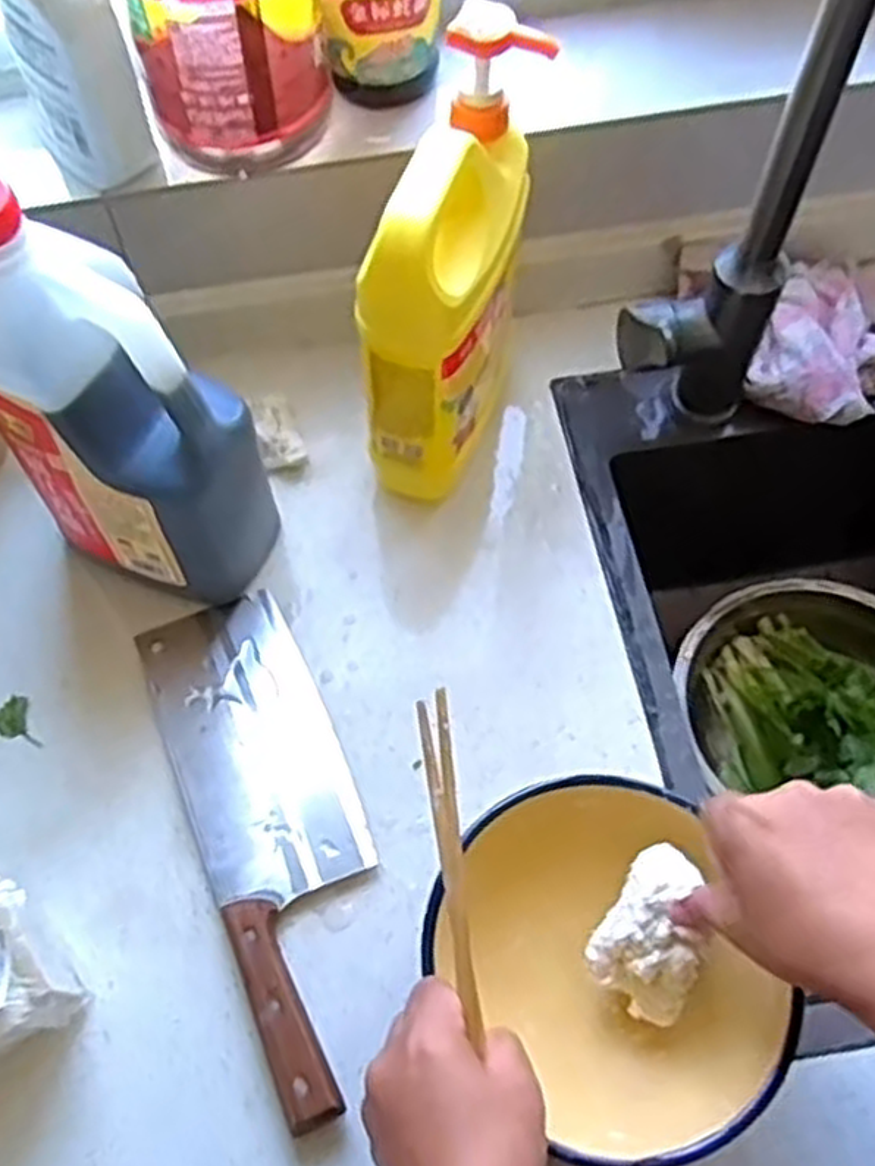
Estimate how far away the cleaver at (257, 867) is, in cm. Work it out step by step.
Opposite edges: (178, 619), (340, 1115)
Actual size ≈ 29.1 cm
Size in pixels = √((340 - 178)² + (1115 - 619)²) = 522 px
Focal length ≈ 1020 px
Distance from the camera = focal length · actual size / size in pixels = 1020 · 29.1 / 522 = 56.9 cm
